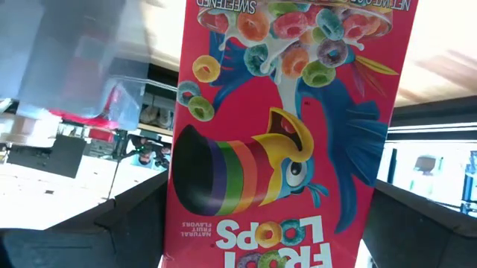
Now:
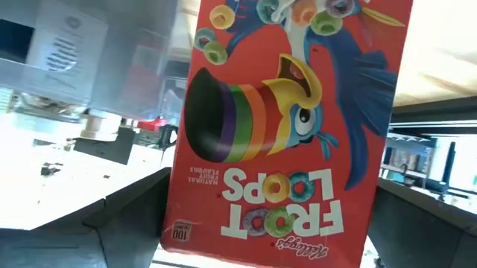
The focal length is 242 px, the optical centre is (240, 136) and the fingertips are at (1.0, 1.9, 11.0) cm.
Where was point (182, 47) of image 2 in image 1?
[135, 42]
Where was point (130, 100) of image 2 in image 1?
[71, 100]
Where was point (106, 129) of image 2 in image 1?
[40, 133]
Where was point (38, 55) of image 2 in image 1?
out of view
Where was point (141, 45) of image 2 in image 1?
[84, 36]
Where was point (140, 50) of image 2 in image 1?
[83, 42]
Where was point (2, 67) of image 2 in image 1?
out of view
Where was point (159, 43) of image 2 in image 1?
[106, 32]
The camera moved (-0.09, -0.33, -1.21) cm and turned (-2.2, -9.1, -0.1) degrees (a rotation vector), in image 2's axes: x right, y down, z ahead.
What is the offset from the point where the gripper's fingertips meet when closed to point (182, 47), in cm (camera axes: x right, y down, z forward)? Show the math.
In image 1: (135, 42)
Lens distortion: small
Without the rotation = (135, 42) rotated by (2.2, 9.1, 0.1) degrees = (177, 36)
Shift in y = 36 - 47 = -11 px
Pixels from centre = 36 - 136 = -100 px
Depth = (focal length * move down - pixels from centre * move ahead) / shift = (242 * (-0.33) - (-100) * (-1.21)) / (-11) = (-79.86 - 121) / (-11) = -200.86 / (-11) = 18.3 cm
Right of the camera = (x - centre x) * depth / focal length = (182 - 240) * 18.3 / 242 = -4.4 cm
Down from the camera = (y - centre y) * depth / focal length = (47 - 136) * 18.3 / 242 = -6.7 cm
Offset = (right, down, depth) - fingertips = (-4.4, -6.7, 18.3) - (1.0, 1.9, 11.0) = (-5.4, -8.6, 7.3) cm
Would closing now pinch that exact spot? no
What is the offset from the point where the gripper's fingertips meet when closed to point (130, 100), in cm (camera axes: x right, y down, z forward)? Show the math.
In image 1: (71, 100)
Lens distortion: small
Without the rotation = (71, 100) rotated by (2.2, 9.1, 0.1) degrees = (122, 94)
Shift in x = 122 - 130 = -8 px, too small to triangulate
Depth: about 12.4 cm
Right of the camera = (x - centre x) * depth / focal length = (130 - 240) * 12.4 / 242 = -5.6 cm
Down from the camera = (y - centre y) * depth / focal length = (100 - 136) * 12.4 / 242 = -1.8 cm
Offset = (right, down, depth) - fingertips = (-5.6, -1.8, 12.4) - (1.0, 1.9, 11.0) = (-6.6, -3.7, 1.4) cm
Would closing now pinch that exact spot? no
